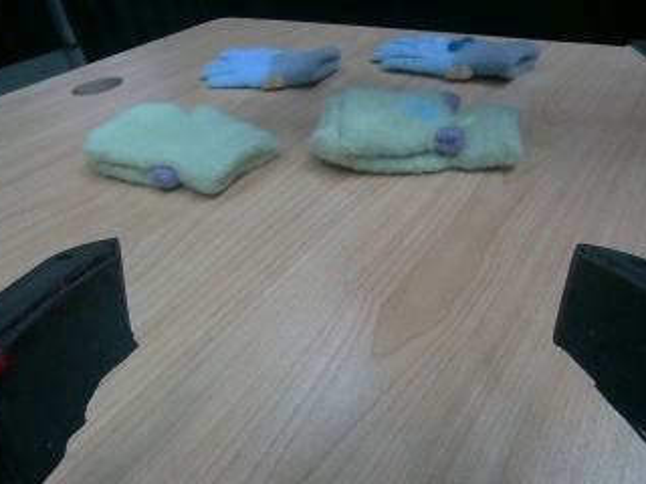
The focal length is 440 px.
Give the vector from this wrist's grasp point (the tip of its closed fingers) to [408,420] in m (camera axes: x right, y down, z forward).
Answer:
(0.022, 0.047, 0.021)

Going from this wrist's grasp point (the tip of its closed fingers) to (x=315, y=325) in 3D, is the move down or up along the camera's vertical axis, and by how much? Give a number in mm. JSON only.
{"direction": "down", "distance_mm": 24}

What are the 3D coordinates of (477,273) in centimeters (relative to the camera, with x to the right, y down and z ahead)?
(6.3, 1.3, 18.2)

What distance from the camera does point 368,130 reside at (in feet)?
0.764

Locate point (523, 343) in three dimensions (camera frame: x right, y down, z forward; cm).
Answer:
(6.9, 3.5, 15.4)

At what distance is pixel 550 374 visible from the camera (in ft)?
0.475

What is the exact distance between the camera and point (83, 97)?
0.395 metres

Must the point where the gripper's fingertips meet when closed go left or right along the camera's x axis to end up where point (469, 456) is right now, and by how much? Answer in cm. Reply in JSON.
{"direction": "right", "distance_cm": 3.8}

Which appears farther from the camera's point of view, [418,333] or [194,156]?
[194,156]

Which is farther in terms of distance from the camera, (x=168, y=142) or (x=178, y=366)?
(x=168, y=142)

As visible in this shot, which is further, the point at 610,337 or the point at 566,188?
the point at 566,188

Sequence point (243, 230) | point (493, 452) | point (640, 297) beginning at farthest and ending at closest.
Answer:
point (243, 230) > point (493, 452) > point (640, 297)

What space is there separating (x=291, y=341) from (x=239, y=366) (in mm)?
21

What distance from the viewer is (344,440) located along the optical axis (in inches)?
5.17

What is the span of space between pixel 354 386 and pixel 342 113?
0.522 feet

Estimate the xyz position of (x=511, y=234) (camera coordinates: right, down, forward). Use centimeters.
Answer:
(8.4, -0.3, 20.0)

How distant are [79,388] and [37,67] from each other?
1.793 m

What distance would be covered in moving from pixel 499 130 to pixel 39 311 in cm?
23.5

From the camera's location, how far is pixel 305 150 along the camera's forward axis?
0.278 m

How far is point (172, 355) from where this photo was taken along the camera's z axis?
159 millimetres

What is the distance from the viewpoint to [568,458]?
124mm

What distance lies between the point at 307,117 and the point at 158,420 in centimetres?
23.3

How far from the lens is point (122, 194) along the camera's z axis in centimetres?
25.3

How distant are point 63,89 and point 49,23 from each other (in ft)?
4.631

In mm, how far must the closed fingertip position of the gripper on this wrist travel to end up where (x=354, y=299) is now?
64

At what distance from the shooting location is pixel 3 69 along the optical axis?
1.395 m

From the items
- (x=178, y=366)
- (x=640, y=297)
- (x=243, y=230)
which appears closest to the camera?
(x=640, y=297)
